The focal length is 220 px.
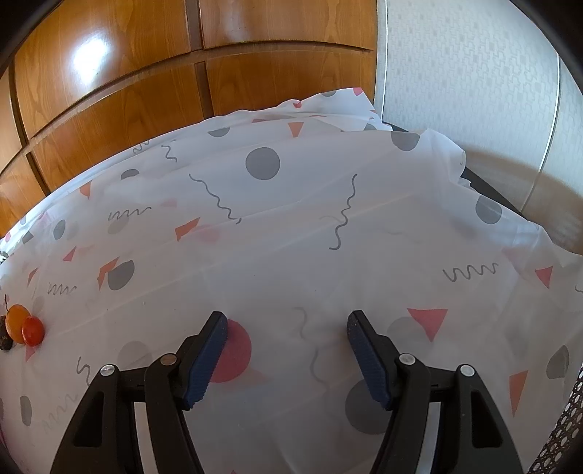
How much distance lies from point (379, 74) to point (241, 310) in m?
0.58

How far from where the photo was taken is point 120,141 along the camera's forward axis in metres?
0.28

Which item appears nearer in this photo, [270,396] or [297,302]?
[270,396]

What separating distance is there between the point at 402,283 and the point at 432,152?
135 mm

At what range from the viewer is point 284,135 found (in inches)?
10.51

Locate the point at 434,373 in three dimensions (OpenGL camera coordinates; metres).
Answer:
(0.058, -0.047, -0.065)

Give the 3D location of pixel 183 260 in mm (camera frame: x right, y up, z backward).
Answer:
(-77, -4, -155)

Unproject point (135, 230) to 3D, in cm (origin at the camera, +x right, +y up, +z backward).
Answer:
(-15.0, 2.4, -18.6)

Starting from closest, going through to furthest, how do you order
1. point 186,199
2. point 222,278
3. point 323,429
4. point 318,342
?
point 323,429 < point 318,342 < point 222,278 < point 186,199

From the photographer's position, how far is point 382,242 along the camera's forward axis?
0.16m

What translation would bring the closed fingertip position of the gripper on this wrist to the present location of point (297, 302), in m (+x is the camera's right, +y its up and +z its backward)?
(0.006, 0.009, -0.001)

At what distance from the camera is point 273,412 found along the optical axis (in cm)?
8.8

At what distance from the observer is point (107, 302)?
0.430 ft

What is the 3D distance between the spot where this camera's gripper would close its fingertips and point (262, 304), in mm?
17

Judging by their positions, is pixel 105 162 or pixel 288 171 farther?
pixel 105 162

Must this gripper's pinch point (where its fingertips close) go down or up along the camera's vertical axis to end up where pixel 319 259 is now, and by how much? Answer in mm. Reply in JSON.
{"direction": "up", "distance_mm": 33}

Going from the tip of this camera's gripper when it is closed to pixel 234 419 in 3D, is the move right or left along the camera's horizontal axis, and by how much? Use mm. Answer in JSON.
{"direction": "left", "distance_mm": 26}

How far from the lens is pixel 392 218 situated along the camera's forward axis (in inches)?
6.75

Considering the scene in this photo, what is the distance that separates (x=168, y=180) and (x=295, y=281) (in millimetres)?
176

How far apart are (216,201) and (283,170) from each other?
0.229ft

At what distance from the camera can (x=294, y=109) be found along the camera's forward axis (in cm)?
32.0

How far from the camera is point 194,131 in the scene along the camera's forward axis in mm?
319

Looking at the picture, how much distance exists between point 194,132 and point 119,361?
356 mm

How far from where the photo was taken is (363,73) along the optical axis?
1.197ft

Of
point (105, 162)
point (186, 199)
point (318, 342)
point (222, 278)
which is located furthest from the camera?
point (105, 162)

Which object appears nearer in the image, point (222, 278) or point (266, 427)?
point (266, 427)

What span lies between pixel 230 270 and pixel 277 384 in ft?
0.26
